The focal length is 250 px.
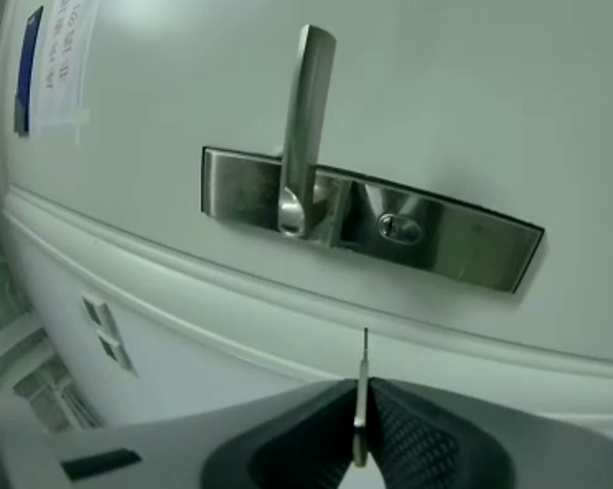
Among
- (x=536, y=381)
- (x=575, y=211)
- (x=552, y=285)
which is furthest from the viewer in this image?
(x=536, y=381)

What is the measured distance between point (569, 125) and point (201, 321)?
437 mm

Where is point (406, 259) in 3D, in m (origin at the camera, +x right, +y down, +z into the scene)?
(0.085, 0.013, 0.202)

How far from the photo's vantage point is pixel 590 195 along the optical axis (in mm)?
127

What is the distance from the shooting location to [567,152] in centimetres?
12.9

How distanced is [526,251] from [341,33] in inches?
9.58

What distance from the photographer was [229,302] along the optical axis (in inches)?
11.57

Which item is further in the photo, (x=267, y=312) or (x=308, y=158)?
(x=267, y=312)

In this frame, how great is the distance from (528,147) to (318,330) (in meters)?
0.268

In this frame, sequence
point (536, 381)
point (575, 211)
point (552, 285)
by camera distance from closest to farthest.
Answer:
1. point (575, 211)
2. point (552, 285)
3. point (536, 381)

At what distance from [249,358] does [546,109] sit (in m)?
0.395

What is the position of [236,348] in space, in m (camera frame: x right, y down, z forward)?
(-0.089, 0.125, 0.294)

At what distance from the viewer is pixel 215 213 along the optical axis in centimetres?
25.9

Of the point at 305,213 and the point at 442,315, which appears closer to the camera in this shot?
the point at 305,213

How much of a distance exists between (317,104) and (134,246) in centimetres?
33.1

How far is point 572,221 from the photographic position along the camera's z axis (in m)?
0.141

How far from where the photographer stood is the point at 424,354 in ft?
0.757

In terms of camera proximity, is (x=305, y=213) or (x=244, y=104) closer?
(x=305, y=213)

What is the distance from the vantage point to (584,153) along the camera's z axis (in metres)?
0.122

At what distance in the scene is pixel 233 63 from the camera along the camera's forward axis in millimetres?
211

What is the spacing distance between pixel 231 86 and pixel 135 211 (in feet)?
0.687

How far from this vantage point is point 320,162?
21.0cm

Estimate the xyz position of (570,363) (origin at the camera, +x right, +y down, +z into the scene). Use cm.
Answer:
(30.6, 14.3, 17.0)
